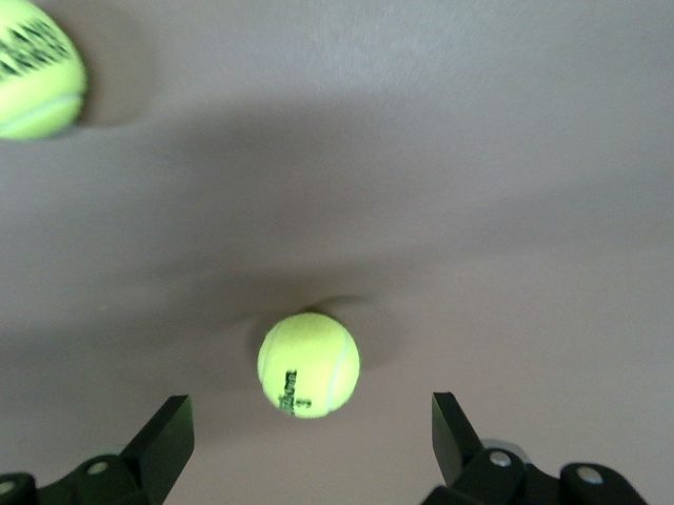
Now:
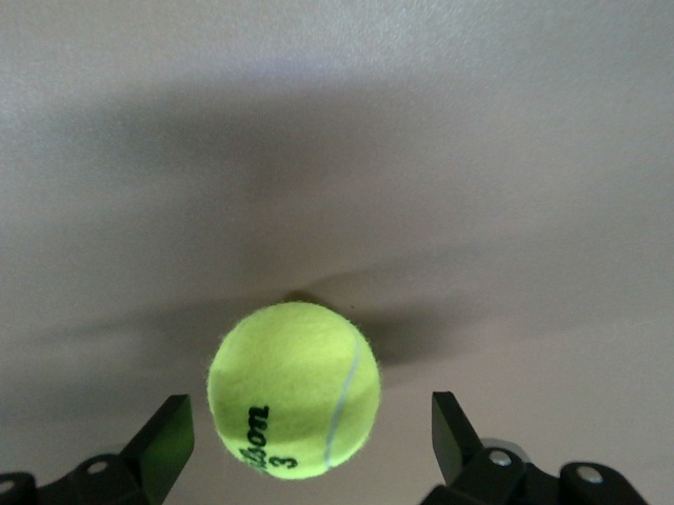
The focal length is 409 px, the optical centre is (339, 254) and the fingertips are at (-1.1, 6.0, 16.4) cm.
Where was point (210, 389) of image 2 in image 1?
[259, 367]
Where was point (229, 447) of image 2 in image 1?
[271, 398]
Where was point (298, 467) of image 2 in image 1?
[312, 408]
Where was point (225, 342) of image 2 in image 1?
[268, 338]
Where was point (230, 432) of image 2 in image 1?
[275, 387]
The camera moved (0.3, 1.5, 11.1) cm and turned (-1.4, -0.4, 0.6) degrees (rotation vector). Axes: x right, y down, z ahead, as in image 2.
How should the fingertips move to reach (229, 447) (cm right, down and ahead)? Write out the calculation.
Same point in image 1: (271, 398)
Lens distortion: small
Corrected for the turn = (271, 398) rotated by (1.4, 0.4, -0.6) degrees = (276, 387)
Shift in y = 387 − 447 = -60 px
Pixels from centre = 387 − 254 = 133 px
Depth = (focal length × move down − pixels from centre × move ahead) / shift = (409 × 1.5 − 133 × 11.1) / (-60) = (613.5 − 1476.3) / (-60) = -862.8 / (-60) = 14.4 cm
Right of the camera = (x − centre x) × depth / focal length = (229 − 339) × 14.4 / 409 = -3.9 cm
Down from the camera = (y − centre y) × depth / focal length = (447 − 254) × 14.4 / 409 = 6.8 cm
From the fingertips = (right, down, depth) − fingertips = (-3.9, 6.8, 14.4) − (-1.1, 6.0, 16.4) = (-2.8, 0.8, -2.0) cm
Is that point where the fingertips would close? maybe
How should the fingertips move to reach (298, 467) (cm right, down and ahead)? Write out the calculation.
Same point in image 1: (312, 408)
Lens distortion: small
Corrected for the turn = (312, 408) rotated by (1.4, 0.4, -0.6) degrees = (317, 397)
Shift in y = 397 − 467 = -70 px
Pixels from centre = 397 − 254 = 143 px
Depth = (focal length × move down − pixels from centre × move ahead) / shift = (409 × 1.5 − 143 × 11.1) / (-70) = (613.5 − 1587.3) / (-70) = -973.8 / (-70) = 13.9 cm
Right of the camera = (x − centre x) × depth / focal length = (298 − 339) × 13.9 / 409 = -1.4 cm
Down from the camera = (y − centre y) × depth / focal length = (467 − 254) × 13.9 / 409 = 7.2 cm
From the fingertips = (right, down, depth) − fingertips = (-1.4, 7.2, 13.9) − (-1.1, 6.0, 16.4) = (-0.3, 1.2, -2.5) cm
Is that point where the fingertips would close? maybe
